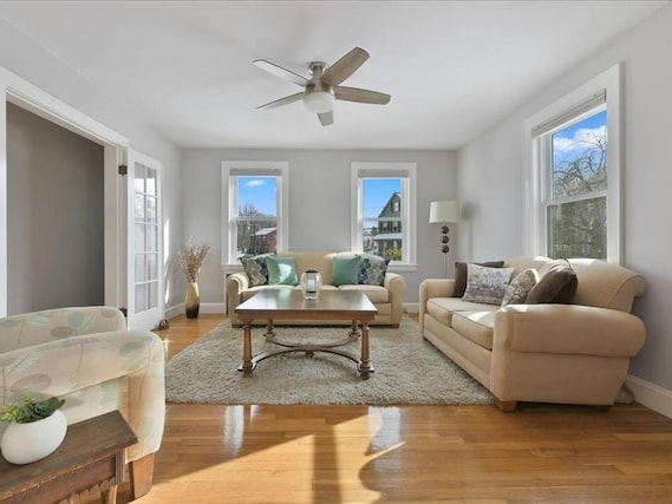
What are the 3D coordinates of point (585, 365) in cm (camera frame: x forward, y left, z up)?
(196, -142, -65)

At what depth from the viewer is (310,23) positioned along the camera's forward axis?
2086 mm

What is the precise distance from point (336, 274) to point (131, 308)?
7.64ft

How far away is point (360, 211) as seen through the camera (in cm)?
496

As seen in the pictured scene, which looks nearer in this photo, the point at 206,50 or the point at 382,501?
the point at 382,501

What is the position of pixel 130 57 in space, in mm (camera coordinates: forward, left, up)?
(2448, 1558, 1474)

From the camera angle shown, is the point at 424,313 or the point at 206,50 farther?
the point at 424,313

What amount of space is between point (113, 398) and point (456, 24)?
2697mm

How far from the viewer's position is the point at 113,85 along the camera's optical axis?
2.89 m

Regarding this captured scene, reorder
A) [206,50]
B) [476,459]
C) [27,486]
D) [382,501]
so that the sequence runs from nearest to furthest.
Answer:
1. [27,486]
2. [382,501]
3. [476,459]
4. [206,50]

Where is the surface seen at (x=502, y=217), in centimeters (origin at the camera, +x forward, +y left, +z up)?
(388, -190, 39)

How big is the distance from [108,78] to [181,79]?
0.62 meters

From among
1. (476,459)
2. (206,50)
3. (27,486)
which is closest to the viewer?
(27,486)

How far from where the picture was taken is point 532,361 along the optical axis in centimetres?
196

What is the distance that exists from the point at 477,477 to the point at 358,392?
876 millimetres

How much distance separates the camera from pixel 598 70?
2.50m

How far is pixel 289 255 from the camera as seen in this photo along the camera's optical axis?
449 cm

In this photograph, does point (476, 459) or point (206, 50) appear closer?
point (476, 459)

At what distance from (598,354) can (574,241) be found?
1.29m

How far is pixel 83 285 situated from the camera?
3.75 meters

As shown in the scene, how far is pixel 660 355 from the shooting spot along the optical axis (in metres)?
2.06

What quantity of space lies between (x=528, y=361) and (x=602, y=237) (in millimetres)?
1326

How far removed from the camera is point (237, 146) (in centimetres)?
473
